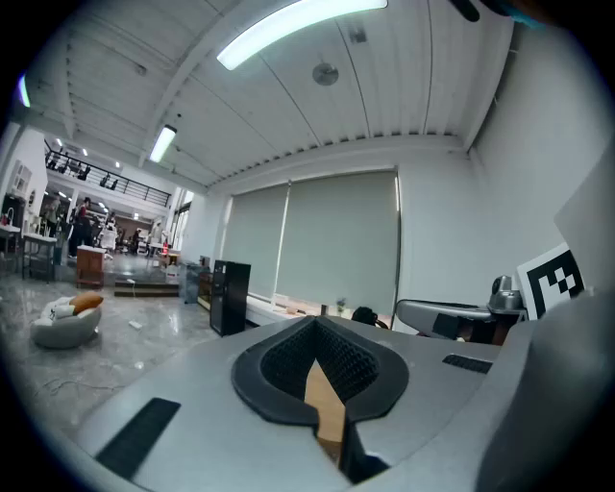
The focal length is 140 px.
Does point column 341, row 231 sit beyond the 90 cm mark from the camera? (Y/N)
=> Y.
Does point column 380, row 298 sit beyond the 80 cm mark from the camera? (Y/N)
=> Y.
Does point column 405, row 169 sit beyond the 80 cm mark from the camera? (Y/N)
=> Y.
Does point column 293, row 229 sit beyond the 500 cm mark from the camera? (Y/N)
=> N.
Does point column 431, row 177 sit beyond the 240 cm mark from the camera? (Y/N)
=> N.
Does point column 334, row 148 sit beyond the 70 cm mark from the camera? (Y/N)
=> Y.
